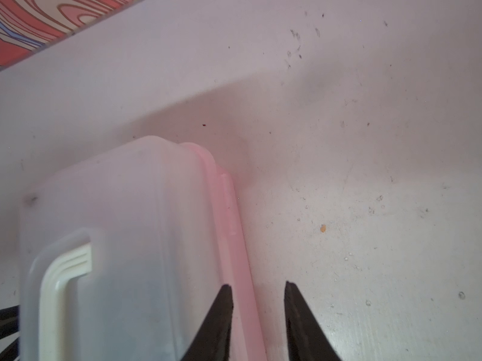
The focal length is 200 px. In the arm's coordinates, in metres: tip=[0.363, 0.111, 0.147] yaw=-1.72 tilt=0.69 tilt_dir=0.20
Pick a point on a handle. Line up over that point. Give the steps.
Handle: at (62, 281)
Going straight down, the gripper lands at: (287, 250)
Offset right in the picture ≈ -0.130 m
Offset up in the picture ≈ -0.004 m
Picture right, in the arm's axes = (cos(yaw), sin(yaw)) = (cos(-1.72), sin(-1.72)) = (-0.149, -0.989)
Picture up, in the arm's axes = (-sin(yaw), cos(yaw)) = (0.989, -0.149)
Move = offset right * picture right + offset up * picture up = -0.130 * (-0.149, -0.989) + (-0.004) * (0.989, -0.149) = (0.015, 0.129) m
Goal = tip + move = (0.363, 0.111) + (0.015, 0.129) = (0.378, 0.240) m
Distance to move = sqrt(0.015^2 + 0.129^2) = 0.130 m
Already lined up (within 0.02 m)? 0.130 >= 0.02, so no
